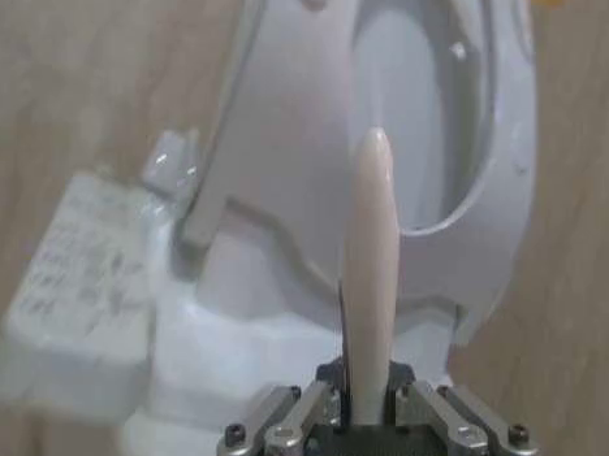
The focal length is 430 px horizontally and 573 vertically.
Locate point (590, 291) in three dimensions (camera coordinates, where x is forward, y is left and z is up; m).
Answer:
(0.694, -0.506, -0.084)

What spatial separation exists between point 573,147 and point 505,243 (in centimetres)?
44.0

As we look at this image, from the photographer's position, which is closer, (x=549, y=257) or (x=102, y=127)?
(x=102, y=127)

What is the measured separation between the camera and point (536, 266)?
0.79m

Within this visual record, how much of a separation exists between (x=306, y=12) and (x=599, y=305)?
25.17 inches

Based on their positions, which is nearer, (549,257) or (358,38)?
(358,38)

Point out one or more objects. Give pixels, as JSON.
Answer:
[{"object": "brush handle", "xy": [370, 265]}]

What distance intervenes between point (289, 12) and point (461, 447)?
0.994ft

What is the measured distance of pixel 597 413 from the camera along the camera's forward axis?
63.2cm

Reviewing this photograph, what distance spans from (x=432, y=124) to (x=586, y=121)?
18.67 inches

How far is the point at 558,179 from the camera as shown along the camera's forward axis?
2.646 ft

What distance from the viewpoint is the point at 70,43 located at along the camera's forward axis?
2.026ft

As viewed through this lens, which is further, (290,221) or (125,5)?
(125,5)

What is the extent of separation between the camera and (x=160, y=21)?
2.206ft

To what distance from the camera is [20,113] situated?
23.20 inches

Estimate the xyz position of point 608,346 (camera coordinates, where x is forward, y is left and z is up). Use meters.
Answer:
(0.644, -0.504, -0.147)

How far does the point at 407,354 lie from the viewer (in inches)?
20.87

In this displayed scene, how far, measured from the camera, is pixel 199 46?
0.70m
